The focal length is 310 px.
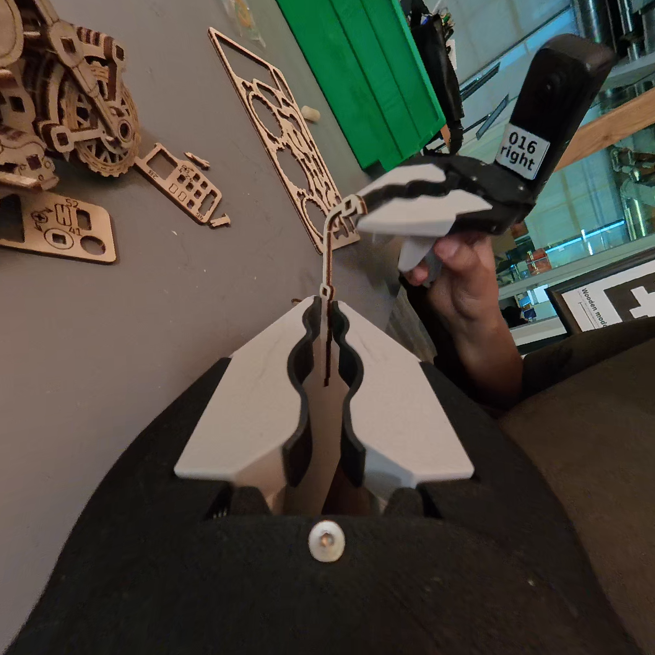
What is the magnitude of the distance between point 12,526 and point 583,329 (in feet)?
2.761

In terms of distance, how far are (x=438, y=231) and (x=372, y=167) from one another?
0.286 m

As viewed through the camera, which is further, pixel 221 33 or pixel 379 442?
pixel 221 33

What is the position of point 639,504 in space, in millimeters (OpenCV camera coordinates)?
(157, 89, 151)

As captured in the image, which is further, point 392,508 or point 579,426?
point 579,426

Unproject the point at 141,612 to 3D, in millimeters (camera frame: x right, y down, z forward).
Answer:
(-26, 40, 43)

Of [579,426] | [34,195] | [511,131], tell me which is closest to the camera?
[34,195]

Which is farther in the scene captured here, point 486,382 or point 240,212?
point 486,382

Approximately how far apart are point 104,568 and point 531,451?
24.1 centimetres

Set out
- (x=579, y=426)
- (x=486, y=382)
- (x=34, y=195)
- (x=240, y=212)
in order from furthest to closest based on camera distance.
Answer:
(x=486, y=382) → (x=579, y=426) → (x=240, y=212) → (x=34, y=195)

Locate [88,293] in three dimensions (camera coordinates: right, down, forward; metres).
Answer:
(-0.080, -0.011, 0.104)

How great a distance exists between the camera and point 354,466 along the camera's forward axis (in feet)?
0.245

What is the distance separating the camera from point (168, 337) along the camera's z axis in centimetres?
12.1

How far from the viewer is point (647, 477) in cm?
16.2

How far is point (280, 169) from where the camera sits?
22.5cm

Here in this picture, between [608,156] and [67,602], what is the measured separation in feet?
22.173

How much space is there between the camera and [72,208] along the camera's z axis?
106mm

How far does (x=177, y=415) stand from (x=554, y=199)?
647.2 cm

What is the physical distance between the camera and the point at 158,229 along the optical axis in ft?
0.437

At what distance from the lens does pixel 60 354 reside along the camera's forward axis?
9.3cm

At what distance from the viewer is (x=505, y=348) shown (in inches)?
13.65

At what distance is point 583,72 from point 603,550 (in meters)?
0.263

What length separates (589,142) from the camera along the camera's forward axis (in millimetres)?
2085
